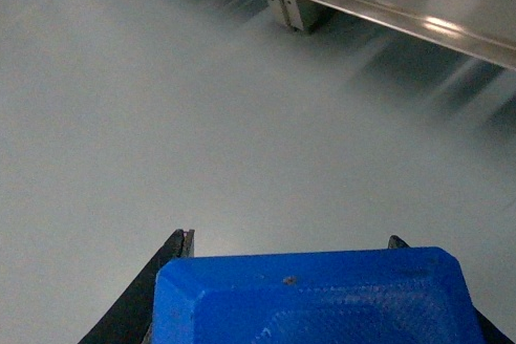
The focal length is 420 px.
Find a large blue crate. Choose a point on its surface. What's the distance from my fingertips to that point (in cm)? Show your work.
Where the fingertips would meet: pixel (292, 236), depth ≈ 10.0 cm
Large blue crate: pixel (387, 315), depth ≈ 6.4 cm
Ahead = object depth − fingertip depth = 6.4 − 10.0 = -3.6 cm
Right of the fingertips ≈ 1.1 cm
Down from the fingertips ≈ 0.4 cm
Straight-line distance = √(ahead² + right² + down²) = √((-3.6)² + 1.1² + 0.4²) = 3.8 cm
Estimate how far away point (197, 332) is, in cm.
6.1
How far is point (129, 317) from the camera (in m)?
0.066
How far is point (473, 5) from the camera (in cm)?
44.9
